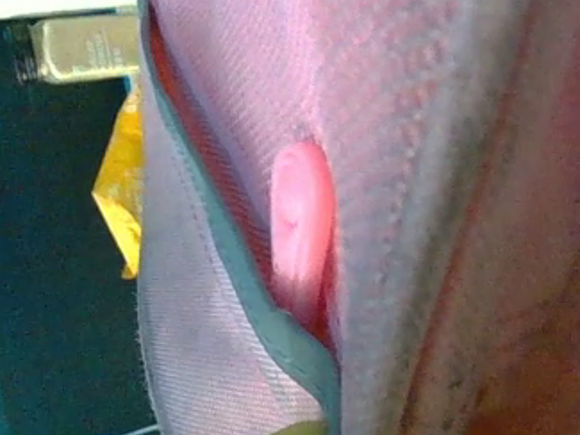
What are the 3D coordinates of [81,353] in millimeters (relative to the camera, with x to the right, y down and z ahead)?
(-214, 141, 754)

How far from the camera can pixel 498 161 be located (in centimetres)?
5.8

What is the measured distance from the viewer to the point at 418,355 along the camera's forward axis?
6.5 cm

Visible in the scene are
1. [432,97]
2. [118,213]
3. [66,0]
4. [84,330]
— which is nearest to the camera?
[432,97]

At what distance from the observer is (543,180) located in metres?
0.063

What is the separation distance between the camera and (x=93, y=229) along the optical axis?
755mm

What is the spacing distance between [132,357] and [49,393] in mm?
88

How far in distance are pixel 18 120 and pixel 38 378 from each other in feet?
0.857

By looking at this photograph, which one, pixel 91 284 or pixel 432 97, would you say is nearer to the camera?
pixel 432 97

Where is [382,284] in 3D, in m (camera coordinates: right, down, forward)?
(0.009, 0.006, 0.064)

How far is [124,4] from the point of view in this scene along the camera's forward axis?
0.512 metres

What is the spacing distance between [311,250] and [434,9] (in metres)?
0.035

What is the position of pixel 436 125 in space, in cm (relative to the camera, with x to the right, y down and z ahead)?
(1.2, -0.8, 5.8)

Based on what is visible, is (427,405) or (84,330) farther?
(84,330)

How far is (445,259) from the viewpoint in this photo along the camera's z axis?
2.40 inches

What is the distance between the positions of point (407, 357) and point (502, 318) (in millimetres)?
11

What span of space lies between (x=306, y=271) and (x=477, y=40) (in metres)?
0.039

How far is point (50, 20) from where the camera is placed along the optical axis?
0.500 metres

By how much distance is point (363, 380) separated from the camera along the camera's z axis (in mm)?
66

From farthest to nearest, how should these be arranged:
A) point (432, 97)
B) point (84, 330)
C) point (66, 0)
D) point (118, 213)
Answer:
1. point (84, 330)
2. point (118, 213)
3. point (66, 0)
4. point (432, 97)

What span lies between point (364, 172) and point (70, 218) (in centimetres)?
72.0

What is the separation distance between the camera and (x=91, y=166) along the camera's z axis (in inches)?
29.64

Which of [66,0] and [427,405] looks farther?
[66,0]
